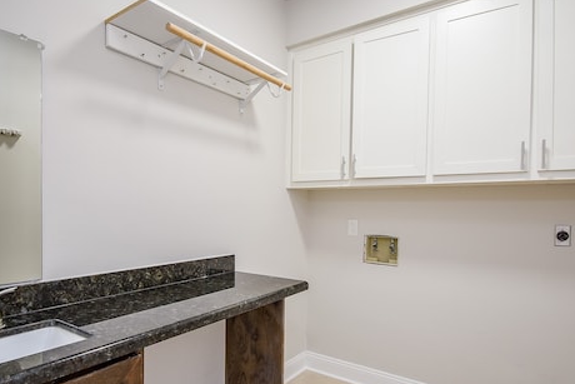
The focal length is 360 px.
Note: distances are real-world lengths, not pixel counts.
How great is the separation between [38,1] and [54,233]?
2.83ft

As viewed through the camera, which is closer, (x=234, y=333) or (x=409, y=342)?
(x=234, y=333)

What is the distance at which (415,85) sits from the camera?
220 cm

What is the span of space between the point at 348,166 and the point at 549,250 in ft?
4.03

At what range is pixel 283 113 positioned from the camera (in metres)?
2.67

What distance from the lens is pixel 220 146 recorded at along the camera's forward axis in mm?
2120

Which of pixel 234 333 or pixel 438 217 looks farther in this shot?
pixel 438 217

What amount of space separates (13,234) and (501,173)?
2207mm

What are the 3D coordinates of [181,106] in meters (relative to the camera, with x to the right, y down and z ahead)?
(-0.55, -0.43, 1.89)

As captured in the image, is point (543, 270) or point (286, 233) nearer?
point (543, 270)

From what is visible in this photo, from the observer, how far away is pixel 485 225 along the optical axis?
2201 mm

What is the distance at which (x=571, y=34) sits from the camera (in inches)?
70.9

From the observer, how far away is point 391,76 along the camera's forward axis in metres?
2.28

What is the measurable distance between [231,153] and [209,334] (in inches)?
42.1

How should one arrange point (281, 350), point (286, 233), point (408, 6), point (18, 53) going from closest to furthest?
point (18, 53)
point (281, 350)
point (408, 6)
point (286, 233)

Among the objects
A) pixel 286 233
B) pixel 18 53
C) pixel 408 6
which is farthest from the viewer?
pixel 286 233

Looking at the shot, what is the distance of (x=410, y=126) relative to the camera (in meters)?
2.20

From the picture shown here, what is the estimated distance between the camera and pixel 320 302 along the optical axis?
2.77 metres

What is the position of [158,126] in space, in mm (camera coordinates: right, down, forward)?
(-633, -312, 1766)

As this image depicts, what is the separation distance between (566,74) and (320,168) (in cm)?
137

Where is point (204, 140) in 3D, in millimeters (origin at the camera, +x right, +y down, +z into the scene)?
(-465, -279, 2014)

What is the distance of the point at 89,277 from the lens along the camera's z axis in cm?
142

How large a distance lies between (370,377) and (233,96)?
212cm
